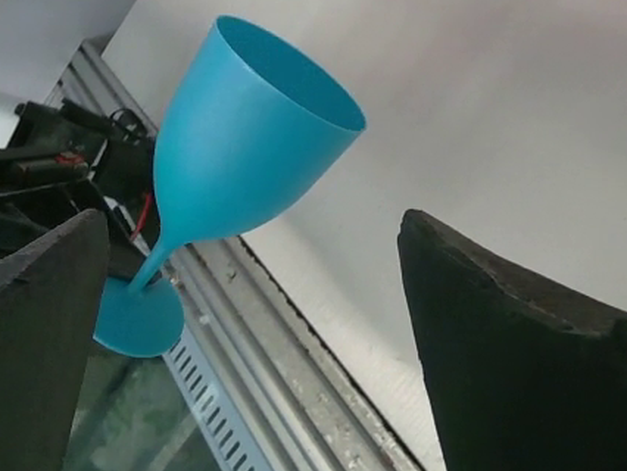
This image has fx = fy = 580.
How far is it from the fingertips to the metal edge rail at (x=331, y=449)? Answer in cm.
The fingertips are 30.6 centimetres from the metal edge rail at (x=331, y=449).
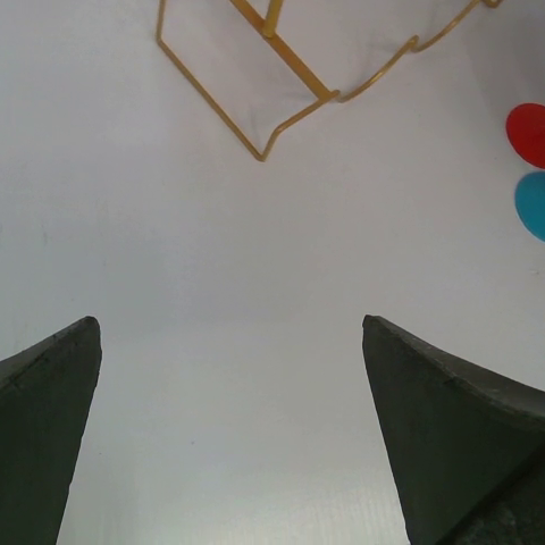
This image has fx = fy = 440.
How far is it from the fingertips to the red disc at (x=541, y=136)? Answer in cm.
The fingertips are 44.1 centimetres from the red disc at (x=541, y=136).
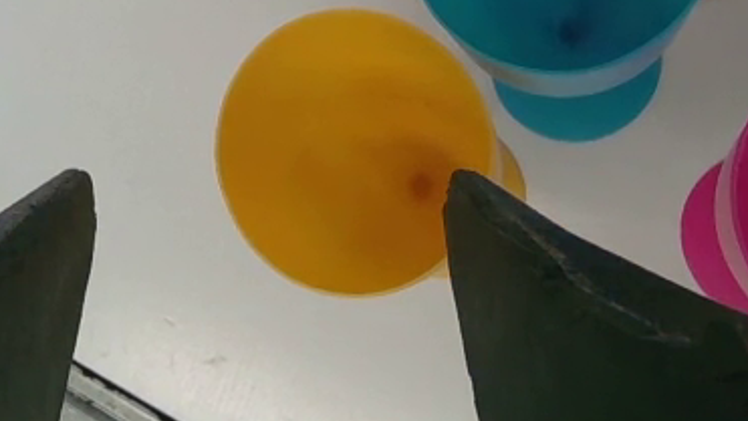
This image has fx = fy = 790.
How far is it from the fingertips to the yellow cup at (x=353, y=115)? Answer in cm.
The fingertips are 14.0 centimetres from the yellow cup at (x=353, y=115).
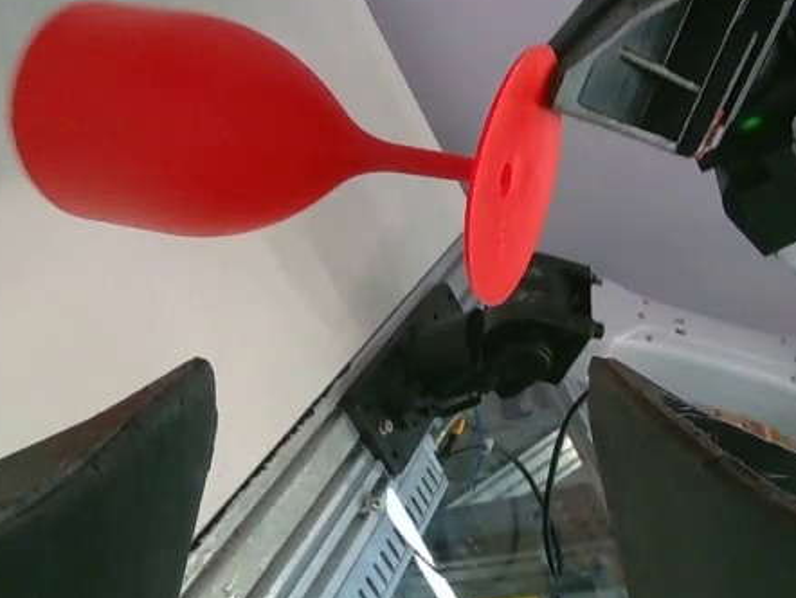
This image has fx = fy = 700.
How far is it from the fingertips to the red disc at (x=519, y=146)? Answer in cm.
The fingertips are 7.7 centimetres from the red disc at (x=519, y=146).
